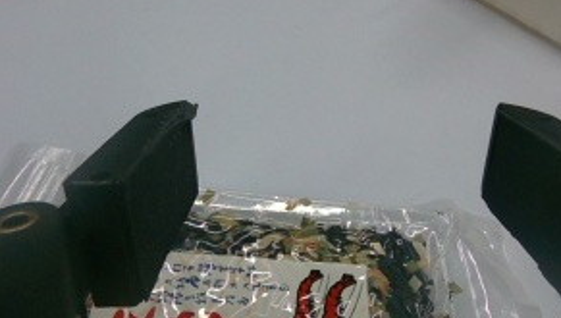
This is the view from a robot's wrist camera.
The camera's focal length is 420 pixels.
> Estimate the distance between the camera and the packet located at <292, 301>. I need it in cm. Return JSON.
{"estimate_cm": 18.7}
> Estimate the distance between the camera and the spot at <388, 137>. I need it in cm. Return JSON.
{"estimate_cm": 27.1}
> Estimate the distance between the camera and the spot at <170, 278>. I need it in cm. Return JSON.
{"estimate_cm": 19.1}
> Estimate the distance between the camera and the spot at <243, 141>. I need it in cm. Return JSON.
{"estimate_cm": 26.0}
> Estimate the distance between the camera and the spot at <270, 14>. I need it in cm. Return JSON.
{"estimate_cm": 34.9}
> Estimate the distance between the camera and the spot at <346, 53>. I need it in cm. Return JSON.
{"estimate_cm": 32.5}
> Going by depth from the camera, is the spot at <332, 286> the nearer one relative to the spot at <29, 236>? Return JSON.
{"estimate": false}
> What distance is there between the spot at <388, 137> and the packet located at <292, 301>? I need it in cm. Return JSON.
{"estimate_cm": 13.2}
